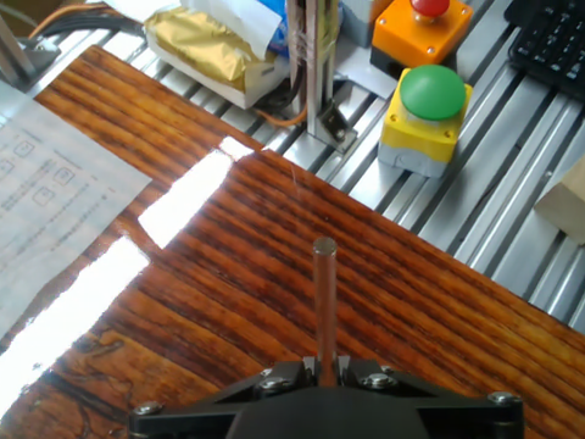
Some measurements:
Give me the width of the green push button, please. I need it in inches. Just the number. Answer: 2.3
what depth is the green push button at
I need it in inches. Just the number. Answer: 19.6
Depth to the wooden block near <583, 205>, please. I need it in inches. Just the number. Answer: 19.6
